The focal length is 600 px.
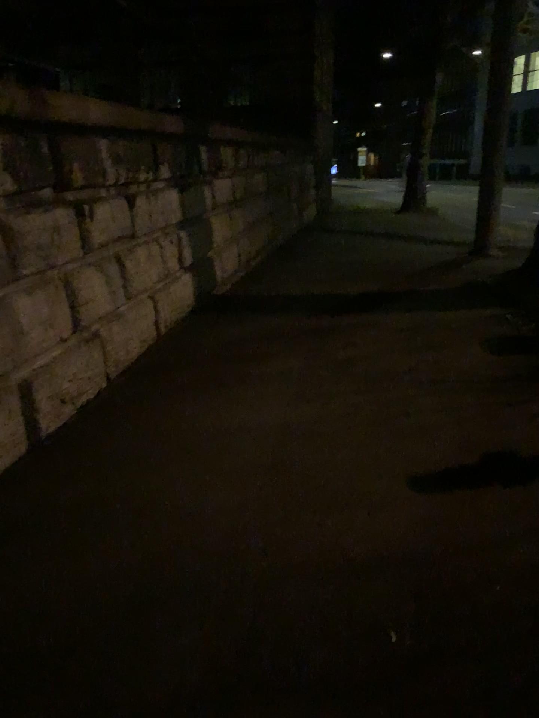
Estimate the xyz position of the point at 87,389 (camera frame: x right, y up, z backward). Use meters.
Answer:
(-1.24, -0.27, -4.10)

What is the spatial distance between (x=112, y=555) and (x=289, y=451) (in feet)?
4.00

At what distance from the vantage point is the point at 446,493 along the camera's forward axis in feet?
9.41

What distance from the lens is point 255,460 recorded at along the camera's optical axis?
10.7 feet

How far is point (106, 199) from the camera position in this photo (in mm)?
4555

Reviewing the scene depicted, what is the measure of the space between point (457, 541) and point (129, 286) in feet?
11.1

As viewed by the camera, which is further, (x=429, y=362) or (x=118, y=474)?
(x=429, y=362)

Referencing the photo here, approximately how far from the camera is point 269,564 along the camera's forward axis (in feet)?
7.80

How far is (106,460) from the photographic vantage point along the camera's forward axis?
3277mm

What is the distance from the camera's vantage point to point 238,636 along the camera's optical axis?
2.00 meters

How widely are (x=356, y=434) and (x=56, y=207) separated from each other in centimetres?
234

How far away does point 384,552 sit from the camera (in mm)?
2432

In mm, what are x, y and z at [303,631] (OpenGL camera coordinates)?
(118, -949, -2025)

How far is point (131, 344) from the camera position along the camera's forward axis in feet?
16.2

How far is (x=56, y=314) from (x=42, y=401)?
568 mm

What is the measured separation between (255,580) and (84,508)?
974 mm

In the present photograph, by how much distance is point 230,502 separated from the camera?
2840 millimetres

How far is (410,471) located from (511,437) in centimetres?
77

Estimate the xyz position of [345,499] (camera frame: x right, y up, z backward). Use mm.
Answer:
(366, -706, -2848)
